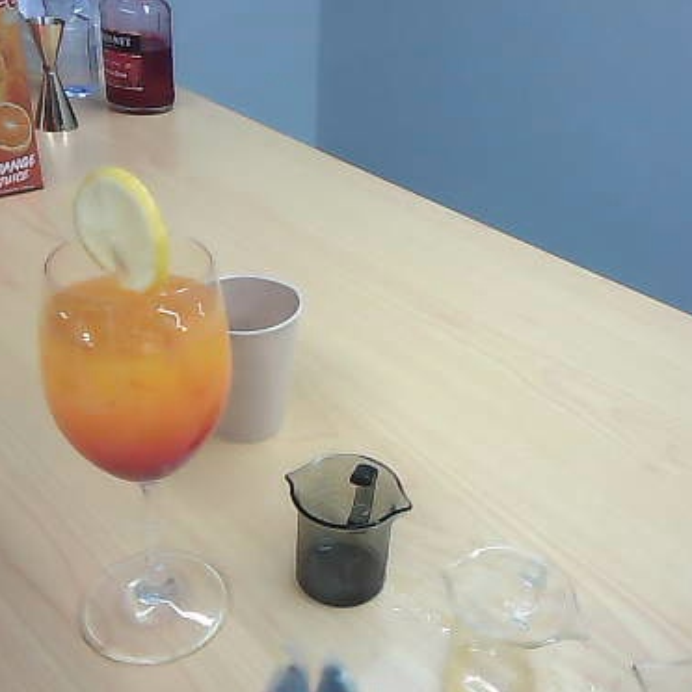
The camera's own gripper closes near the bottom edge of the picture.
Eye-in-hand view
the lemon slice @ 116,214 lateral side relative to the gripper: left
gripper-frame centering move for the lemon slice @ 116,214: 11 cm left; 5 cm down
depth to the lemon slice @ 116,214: 36 cm
